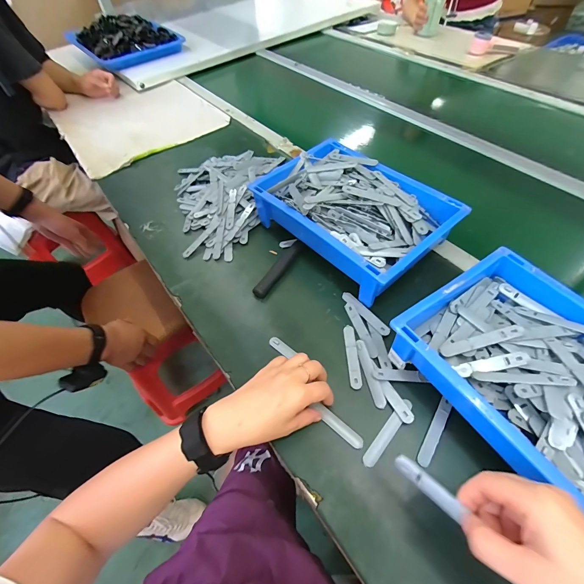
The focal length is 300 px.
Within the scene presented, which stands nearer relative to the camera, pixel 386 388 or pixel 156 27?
pixel 386 388

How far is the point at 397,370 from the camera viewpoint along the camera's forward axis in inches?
15.91

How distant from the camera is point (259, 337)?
446 millimetres

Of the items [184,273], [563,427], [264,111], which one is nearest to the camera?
[563,427]

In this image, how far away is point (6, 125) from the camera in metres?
0.891

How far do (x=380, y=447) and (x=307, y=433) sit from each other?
0.289 feet

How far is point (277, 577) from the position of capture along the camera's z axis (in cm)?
43.4

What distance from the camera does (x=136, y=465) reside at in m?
0.317

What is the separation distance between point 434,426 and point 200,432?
10.72 inches

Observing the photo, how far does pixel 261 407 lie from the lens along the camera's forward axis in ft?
1.025

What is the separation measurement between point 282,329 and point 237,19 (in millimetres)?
1797

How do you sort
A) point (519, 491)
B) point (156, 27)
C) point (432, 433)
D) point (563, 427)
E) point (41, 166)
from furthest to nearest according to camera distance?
1. point (156, 27)
2. point (41, 166)
3. point (432, 433)
4. point (563, 427)
5. point (519, 491)

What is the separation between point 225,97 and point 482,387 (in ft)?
5.938

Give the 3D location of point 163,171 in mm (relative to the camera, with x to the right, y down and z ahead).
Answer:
(-304, -285, 718)

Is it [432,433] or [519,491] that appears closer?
[519,491]

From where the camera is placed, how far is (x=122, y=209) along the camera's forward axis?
0.642 m

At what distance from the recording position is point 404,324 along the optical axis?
360 millimetres

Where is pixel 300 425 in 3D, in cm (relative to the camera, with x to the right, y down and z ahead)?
(0.9, 14.8, 33.7)

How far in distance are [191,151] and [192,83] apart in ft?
1.472

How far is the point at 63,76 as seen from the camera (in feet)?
3.194

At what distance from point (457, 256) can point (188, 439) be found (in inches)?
19.32

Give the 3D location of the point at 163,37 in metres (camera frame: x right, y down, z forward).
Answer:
(-0.463, -0.919, 1.099)

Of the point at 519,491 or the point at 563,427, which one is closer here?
the point at 519,491
